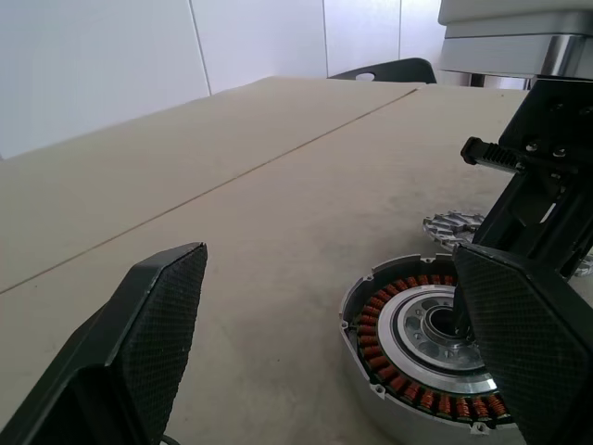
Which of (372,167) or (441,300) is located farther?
(372,167)

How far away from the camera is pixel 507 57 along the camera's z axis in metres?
0.098

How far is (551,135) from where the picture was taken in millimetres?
134

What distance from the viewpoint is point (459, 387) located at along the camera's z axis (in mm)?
124

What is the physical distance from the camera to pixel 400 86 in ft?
2.065

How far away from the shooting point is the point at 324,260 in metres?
0.233

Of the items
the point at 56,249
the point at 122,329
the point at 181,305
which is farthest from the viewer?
the point at 56,249

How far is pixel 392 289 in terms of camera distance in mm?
169

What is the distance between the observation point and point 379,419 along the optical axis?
134mm

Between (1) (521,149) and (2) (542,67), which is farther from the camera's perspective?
(1) (521,149)

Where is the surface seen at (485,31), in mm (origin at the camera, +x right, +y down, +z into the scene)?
(54, -55, 103)

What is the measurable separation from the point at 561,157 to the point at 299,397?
137 millimetres

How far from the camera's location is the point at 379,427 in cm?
13.6

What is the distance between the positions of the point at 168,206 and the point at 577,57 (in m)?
0.288

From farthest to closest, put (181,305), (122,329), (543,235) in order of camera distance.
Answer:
(543,235) → (181,305) → (122,329)

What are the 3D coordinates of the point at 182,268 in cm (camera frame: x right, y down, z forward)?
(-2.6, 1.0, 8.3)

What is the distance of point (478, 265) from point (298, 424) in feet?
0.321

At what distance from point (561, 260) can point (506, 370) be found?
0.239ft

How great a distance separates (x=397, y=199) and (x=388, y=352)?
172mm

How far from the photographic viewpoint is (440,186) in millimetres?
301

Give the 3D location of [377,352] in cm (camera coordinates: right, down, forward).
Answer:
(3.1, 5.1, 14.3)

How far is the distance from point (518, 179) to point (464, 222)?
8.4 cm

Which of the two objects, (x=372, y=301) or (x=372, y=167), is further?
(x=372, y=167)
